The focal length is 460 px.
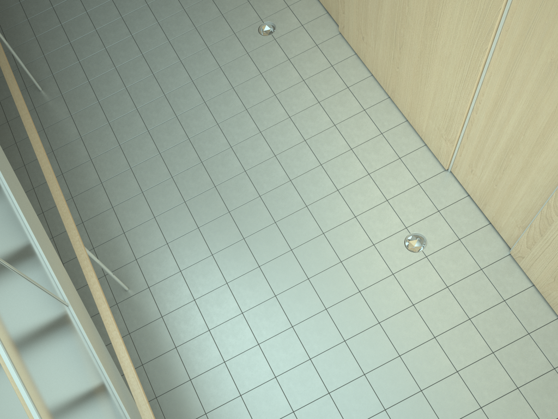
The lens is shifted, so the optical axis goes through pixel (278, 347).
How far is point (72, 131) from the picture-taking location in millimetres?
4812

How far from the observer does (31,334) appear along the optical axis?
228 centimetres

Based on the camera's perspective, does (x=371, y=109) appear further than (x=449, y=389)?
Yes

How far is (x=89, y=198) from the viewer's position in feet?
14.9

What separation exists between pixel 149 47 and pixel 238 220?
2.44m

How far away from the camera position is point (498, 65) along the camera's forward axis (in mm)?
3022

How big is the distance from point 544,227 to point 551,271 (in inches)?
14.4

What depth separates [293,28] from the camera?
191 inches

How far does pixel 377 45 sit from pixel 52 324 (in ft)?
12.3

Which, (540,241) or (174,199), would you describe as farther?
(174,199)

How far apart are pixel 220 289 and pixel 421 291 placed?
173 centimetres

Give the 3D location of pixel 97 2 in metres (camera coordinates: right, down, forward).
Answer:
(-2.08, -3.96, 5.31)

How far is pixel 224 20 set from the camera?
4994mm

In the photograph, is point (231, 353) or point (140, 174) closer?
point (231, 353)

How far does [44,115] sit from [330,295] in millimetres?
3692

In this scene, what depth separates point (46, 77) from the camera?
5.07 m

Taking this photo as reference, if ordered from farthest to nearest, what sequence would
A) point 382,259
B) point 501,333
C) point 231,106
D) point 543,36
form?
1. point 231,106
2. point 382,259
3. point 501,333
4. point 543,36

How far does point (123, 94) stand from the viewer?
192 inches

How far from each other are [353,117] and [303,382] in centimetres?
263

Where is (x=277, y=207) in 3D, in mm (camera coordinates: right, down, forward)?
(-18, -1293, 4261)

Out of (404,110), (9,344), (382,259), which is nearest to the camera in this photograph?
(9,344)

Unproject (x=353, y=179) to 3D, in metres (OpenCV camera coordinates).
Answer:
(0.69, -1.54, 4.25)

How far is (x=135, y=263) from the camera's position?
4.28m
